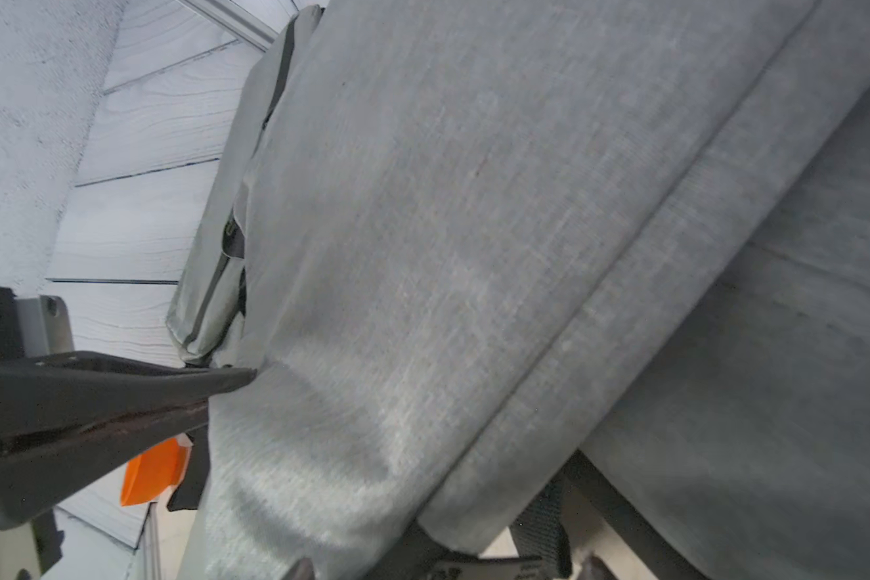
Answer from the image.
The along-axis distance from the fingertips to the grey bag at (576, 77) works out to 0.04 m.
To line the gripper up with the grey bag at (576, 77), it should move 0.03 m to the right and 0.09 m up.
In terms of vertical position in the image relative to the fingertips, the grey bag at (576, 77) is further up.
